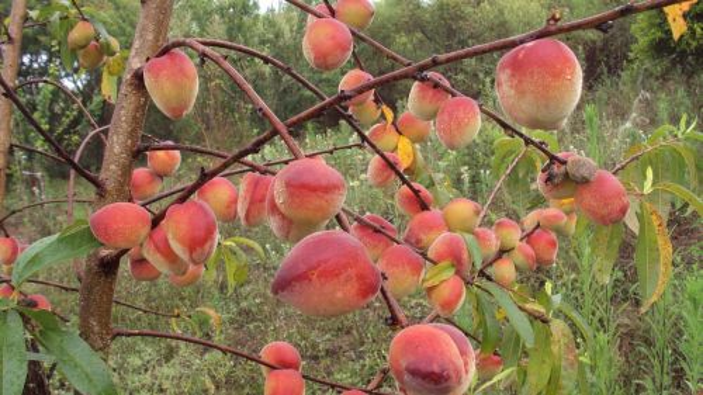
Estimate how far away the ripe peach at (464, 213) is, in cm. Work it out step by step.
Edges: (442, 211), (481, 211)
Physical span ≈ 4.8 cm
Apparent span = 481 - 442 = 39 px
Focal length ≈ 680 px
Depth = focal length * physical span / apparent span = 680 * 4.8 / 39 = 83.7 cm
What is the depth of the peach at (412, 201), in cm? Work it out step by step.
Edges: (397, 205), (428, 190)
Physical span ≈ 4.4 cm
Apparent span = sqrt((428 - 397)^2 + (205 - 190)^2) = 34 px
Depth = focal length * physical span / apparent span = 680 * 4.4 / 34 = 88.0 cm
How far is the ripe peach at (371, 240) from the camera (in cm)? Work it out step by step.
Edges: (363, 215), (389, 247)
Physical span ≈ 4.5 cm
Apparent span = sqrt((389 - 363)^2 + (247 - 215)^2) = 41 px
Depth = focal length * physical span / apparent span = 680 * 4.5 / 41 = 74.6 cm
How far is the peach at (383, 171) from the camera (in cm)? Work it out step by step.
Edges: (367, 169), (402, 169)
Physical span ≈ 4.8 cm
Apparent span = 402 - 367 = 35 px
Depth = focal length * physical span / apparent span = 680 * 4.8 / 35 = 93.3 cm
